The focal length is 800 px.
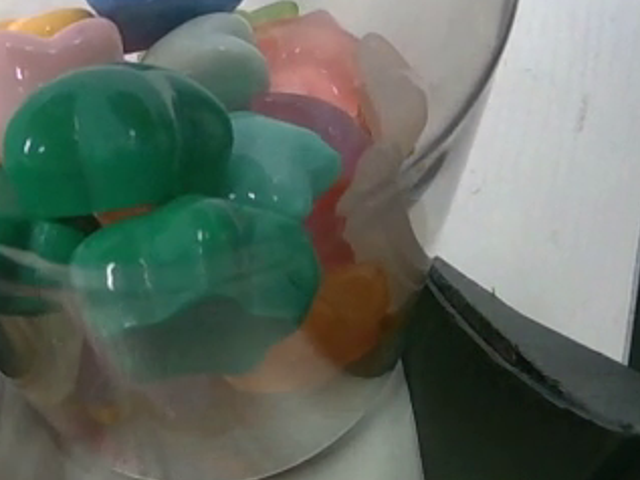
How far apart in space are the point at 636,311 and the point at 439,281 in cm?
5.4

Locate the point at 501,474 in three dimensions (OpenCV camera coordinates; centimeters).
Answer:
(2.0, 2.7, 9.6)

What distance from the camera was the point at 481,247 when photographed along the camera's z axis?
0.165 m

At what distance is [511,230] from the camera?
167 mm

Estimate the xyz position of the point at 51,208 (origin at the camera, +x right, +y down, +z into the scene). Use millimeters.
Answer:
(-29, -3, 83)

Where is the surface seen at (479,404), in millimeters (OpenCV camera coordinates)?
(20, 20, 103)

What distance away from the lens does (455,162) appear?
0.571 ft

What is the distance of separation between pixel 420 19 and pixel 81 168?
0.129 metres

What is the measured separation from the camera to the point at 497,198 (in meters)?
0.170

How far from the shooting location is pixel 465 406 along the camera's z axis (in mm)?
109

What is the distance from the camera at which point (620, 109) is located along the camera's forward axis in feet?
0.598

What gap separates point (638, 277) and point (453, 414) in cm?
6.8

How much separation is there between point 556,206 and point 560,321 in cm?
2.6

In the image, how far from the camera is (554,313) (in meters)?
0.159

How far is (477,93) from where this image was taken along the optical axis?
0.600ft

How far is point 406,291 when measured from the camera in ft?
0.431
